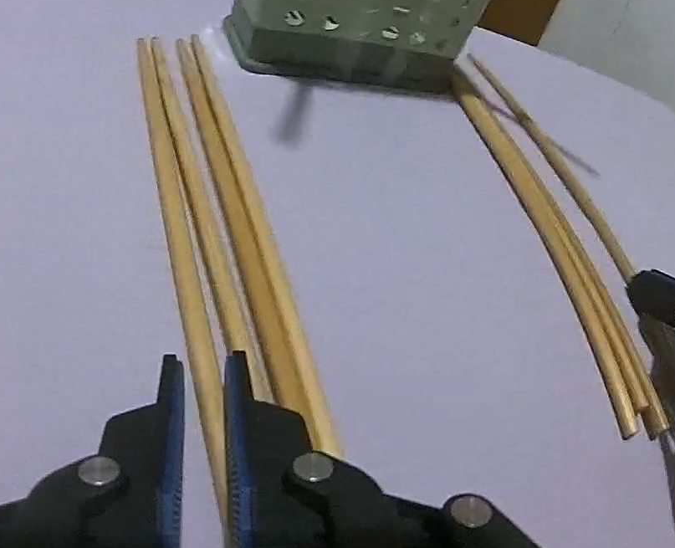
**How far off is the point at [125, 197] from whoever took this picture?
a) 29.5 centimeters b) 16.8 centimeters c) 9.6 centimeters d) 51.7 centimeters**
b)

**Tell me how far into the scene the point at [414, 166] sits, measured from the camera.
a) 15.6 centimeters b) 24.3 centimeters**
b)

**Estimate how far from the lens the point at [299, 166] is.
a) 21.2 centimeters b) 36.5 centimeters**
a)

